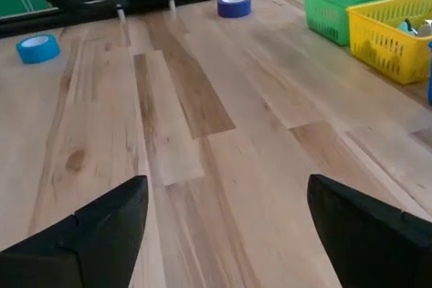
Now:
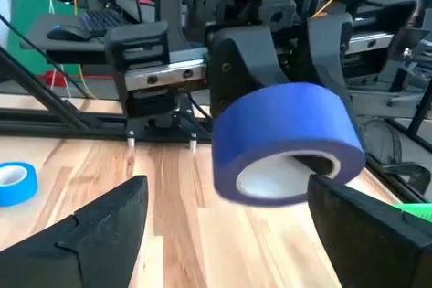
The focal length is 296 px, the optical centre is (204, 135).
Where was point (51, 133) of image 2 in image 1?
[55, 24]
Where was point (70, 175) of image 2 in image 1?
[81, 40]
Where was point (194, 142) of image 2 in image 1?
[172, 1]
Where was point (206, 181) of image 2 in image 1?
[188, 22]
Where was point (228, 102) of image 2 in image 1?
moved
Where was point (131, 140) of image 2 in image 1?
[120, 11]
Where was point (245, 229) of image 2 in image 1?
[221, 36]
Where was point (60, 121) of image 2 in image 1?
[59, 14]
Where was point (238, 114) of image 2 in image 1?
moved
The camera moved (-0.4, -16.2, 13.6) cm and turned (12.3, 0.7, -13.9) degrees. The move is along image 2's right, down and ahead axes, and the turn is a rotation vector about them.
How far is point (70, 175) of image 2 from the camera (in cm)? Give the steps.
Same point in image 1: (81, 40)
Lens distortion: small
Without the rotation = (81, 40) rotated by (-12.3, -0.7, 13.9) degrees = (101, 80)
Parallax in y = 80 − 175 = -95 px
Pixels from centre = 80 − 135 = -55 px
Depth = (focal length × move down − pixels from centre × move ahead) / parallax = (296 × (-16.2) − (-55) × 13.6) / (-95) = (-4795.2 − (-748)) / (-95) = -4047.2 / (-95) = 42.6 cm
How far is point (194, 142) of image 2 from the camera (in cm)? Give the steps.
Same point in image 1: (172, 1)
Lens distortion: small
Without the rotation = (172, 1) rotated by (-12.3, -0.7, 13.9) degrees = (194, 67)
Parallax in y = 67 − 142 = -75 px
Pixels from centre = 67 − 135 = -68 px
Depth = (focal length × move down − pixels from centre × move ahead) / parallax = (296 × (-16.2) − (-68) × 13.6) / (-75) = (-4795.2 − (-924.8)) / (-75) = -3870.4 / (-75) = 51.6 cm
